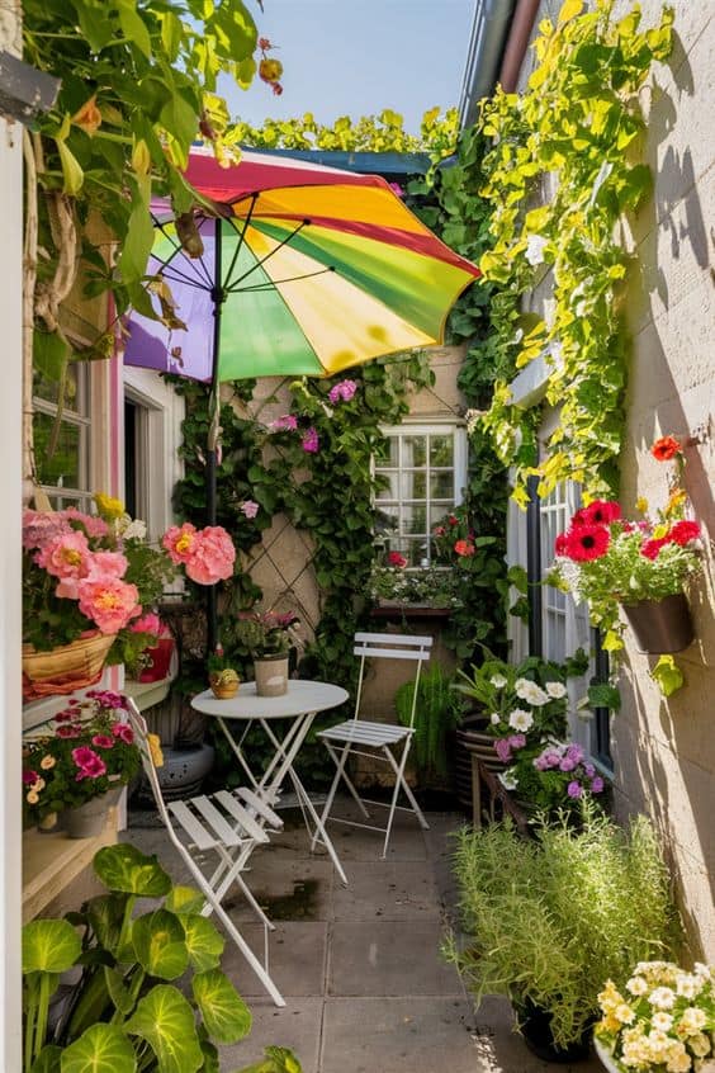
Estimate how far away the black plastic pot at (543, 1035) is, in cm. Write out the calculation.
Endpoints: (517, 1020), (590, 1051)
Actual span: about 22.2 cm
Span in the image = sqrt((590 - 517)^2 + (1051 - 1020)^2) = 79 px
Focal length: about 770 px
Depth = focal length * actual span / span in the image = 770 * 22.2 / 79 = 216.4 cm
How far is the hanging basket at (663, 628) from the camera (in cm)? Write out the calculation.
Endpoints: (630, 626), (692, 614)
Actual span: about 16.1 cm
Span in the image = sqrt((692 - 630)^2 + (626 - 614)^2) = 63 px
Depth = focal length * actual span / span in the image = 770 * 16.1 / 63 = 196.8 cm
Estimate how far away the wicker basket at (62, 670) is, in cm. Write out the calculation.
Endpoints: (22, 660), (113, 643)
Actual span: about 14.7 cm
Span in the image = sqrt((113 - 22)^2 + (660 - 643)^2) = 93 px
Depth = focal length * actual span / span in the image = 770 * 14.7 / 93 = 121.7 cm
